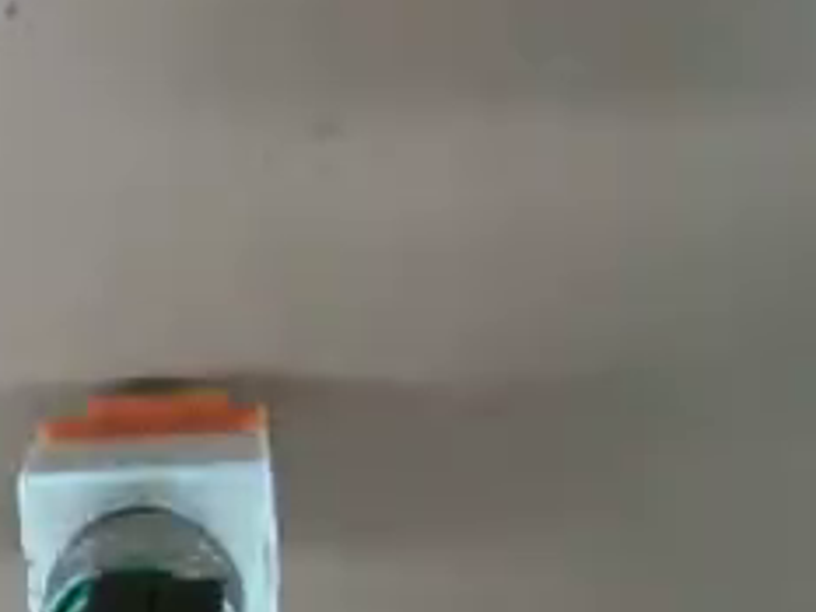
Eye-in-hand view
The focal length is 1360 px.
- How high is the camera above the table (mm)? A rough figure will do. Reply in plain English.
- The camera is 226 millimeters above the table.
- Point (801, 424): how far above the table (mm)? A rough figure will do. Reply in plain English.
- Measured up from the table, point (801, 424) is at 0 millimeters.
